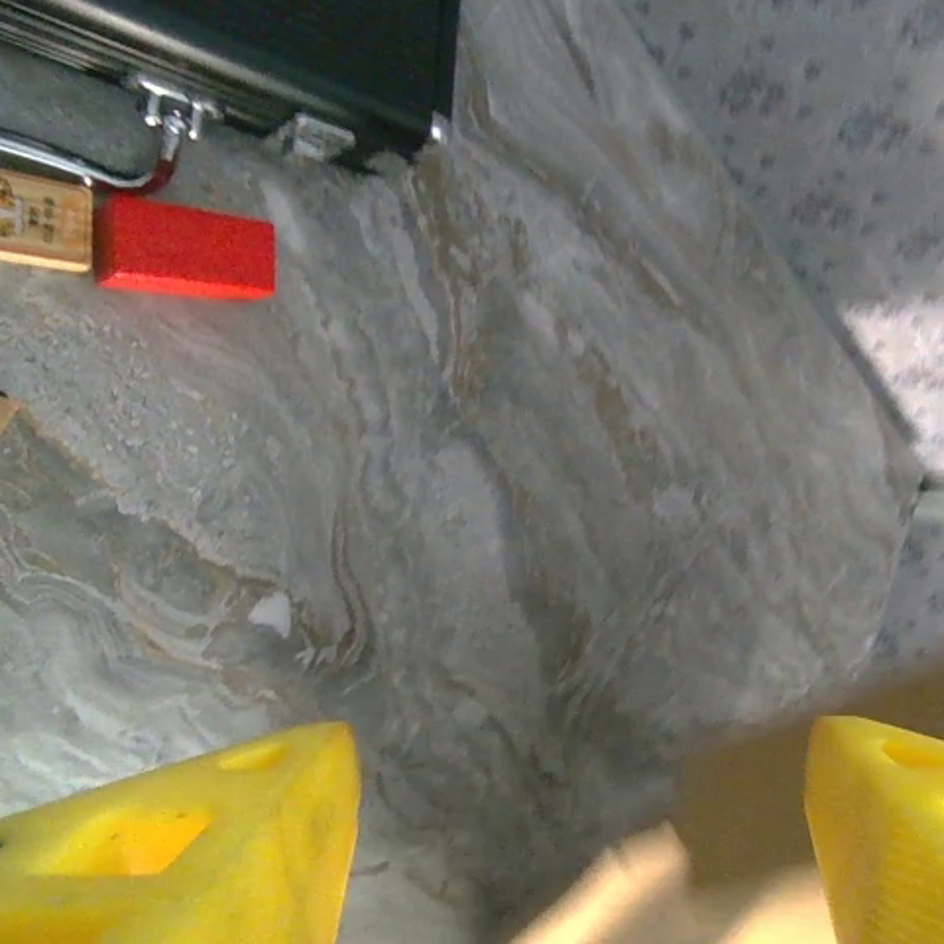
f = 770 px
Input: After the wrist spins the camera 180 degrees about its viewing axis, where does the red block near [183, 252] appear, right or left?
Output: Right
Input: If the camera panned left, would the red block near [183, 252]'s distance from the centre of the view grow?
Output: No
